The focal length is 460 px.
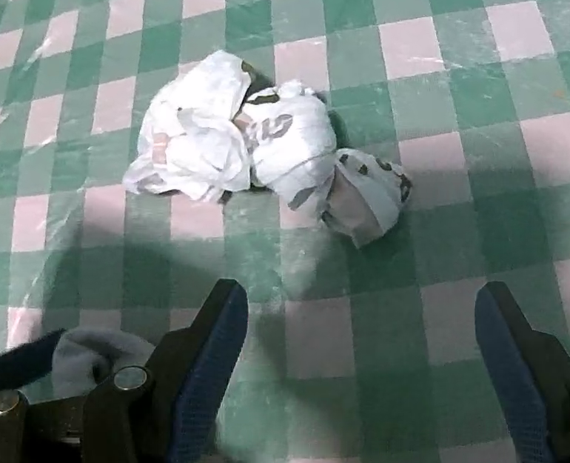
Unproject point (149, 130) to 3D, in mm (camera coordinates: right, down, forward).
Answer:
(-71, -50, 223)

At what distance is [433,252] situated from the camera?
0.19 metres

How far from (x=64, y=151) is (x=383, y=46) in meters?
0.20

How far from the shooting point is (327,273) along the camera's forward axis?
20.1 cm

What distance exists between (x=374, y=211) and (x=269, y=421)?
0.324ft

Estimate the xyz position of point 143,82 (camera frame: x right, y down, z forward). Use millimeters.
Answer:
(-88, -86, 257)

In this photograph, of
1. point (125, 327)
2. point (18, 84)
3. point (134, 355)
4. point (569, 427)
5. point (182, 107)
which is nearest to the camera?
point (569, 427)

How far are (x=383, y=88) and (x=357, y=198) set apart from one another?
0.239ft

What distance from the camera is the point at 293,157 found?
176 millimetres

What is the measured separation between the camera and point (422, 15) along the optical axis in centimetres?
21.4

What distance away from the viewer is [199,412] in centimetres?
8.7

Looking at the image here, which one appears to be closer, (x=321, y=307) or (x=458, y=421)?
(x=458, y=421)

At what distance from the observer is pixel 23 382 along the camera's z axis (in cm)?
17.9

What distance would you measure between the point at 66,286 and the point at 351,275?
0.525 ft

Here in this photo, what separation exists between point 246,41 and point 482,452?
0.771 feet

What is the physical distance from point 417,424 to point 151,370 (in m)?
0.12

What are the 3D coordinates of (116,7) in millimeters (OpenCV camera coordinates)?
(-122, -147, 273)

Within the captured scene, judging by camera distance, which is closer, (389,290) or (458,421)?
(458,421)

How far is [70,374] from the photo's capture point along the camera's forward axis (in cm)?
17.1

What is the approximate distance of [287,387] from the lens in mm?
188

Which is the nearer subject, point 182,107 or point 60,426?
point 60,426

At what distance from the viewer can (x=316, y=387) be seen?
0.18 meters

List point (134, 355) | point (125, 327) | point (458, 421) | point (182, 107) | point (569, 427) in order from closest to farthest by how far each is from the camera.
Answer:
point (569, 427)
point (458, 421)
point (134, 355)
point (182, 107)
point (125, 327)
